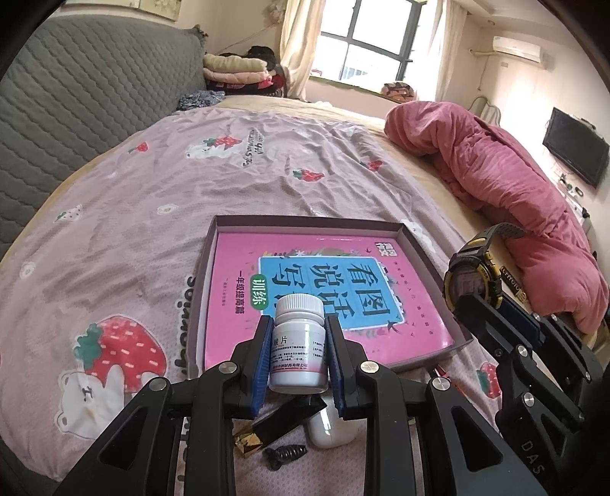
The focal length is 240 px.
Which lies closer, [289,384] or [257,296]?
[289,384]

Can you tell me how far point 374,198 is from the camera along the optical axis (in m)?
0.473

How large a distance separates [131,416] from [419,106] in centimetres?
115.9

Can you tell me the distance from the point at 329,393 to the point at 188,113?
1.041 meters

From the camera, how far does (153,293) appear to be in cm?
23.6

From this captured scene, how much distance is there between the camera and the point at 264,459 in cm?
14.6

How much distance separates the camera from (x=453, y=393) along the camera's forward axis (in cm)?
5.8

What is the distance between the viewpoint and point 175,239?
0.973ft

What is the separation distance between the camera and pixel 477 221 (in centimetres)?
58.5

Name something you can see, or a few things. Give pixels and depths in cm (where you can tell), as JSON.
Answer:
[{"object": "white case", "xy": [332, 427], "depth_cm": 16.4}, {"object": "white pill bottle", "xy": [298, 343], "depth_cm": 9.8}, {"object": "rumpled pink quilt", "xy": [507, 183]}, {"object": "black screw", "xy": [286, 454], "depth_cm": 14.4}, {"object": "shallow box", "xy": [214, 244], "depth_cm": 29.6}, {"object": "pink book", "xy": [305, 275], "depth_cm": 29.3}]

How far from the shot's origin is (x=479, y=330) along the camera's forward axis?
0.092 metres

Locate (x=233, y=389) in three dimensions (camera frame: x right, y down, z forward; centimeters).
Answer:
(-2.4, 4.5, 7.2)

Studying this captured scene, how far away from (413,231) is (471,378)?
0.303 meters

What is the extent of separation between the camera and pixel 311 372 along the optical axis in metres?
0.091

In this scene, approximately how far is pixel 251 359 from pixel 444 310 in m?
0.280

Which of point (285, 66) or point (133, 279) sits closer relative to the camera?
point (133, 279)

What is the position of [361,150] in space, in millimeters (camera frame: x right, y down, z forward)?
(195, -363, 688)

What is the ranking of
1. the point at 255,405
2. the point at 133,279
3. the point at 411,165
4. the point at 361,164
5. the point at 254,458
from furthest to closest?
1. the point at 411,165
2. the point at 361,164
3. the point at 133,279
4. the point at 254,458
5. the point at 255,405
